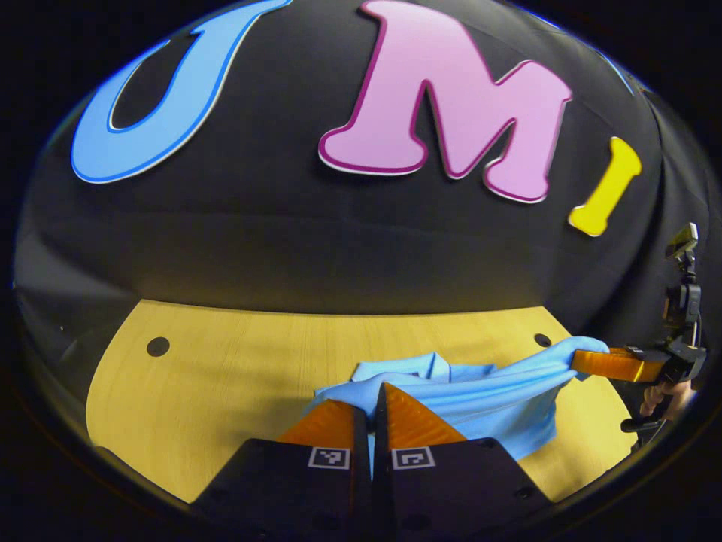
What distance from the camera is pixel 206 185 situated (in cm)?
22.0

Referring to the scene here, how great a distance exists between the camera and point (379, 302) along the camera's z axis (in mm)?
447

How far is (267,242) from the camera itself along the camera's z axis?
0.983 ft

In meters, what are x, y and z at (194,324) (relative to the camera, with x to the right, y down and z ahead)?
(-0.334, 0.116, 0.390)

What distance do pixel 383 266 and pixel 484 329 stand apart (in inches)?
12.74

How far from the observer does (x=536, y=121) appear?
0.202 meters

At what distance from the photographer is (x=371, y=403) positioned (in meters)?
0.107

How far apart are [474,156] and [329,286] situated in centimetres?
30.4

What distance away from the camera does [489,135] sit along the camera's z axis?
221mm

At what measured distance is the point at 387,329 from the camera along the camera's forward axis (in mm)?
470

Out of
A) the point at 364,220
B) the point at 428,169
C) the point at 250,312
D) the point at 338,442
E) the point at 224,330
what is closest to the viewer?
the point at 338,442

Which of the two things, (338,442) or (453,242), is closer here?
(338,442)

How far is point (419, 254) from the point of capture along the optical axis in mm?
355

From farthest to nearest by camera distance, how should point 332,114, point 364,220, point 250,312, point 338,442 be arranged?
1. point 250,312
2. point 364,220
3. point 332,114
4. point 338,442

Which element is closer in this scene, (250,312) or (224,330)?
(224,330)

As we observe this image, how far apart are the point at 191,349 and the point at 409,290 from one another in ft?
1.386

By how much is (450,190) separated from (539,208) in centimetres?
19.0

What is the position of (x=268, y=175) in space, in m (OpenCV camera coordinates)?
(-0.101, -0.117, 0.230)

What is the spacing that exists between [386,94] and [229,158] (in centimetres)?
17.8

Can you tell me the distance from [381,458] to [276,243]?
29.4cm

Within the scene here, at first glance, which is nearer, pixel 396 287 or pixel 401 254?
pixel 401 254

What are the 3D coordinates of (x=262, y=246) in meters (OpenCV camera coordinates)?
(-0.132, -0.037, 0.304)

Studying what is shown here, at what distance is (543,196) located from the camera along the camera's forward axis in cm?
29.6
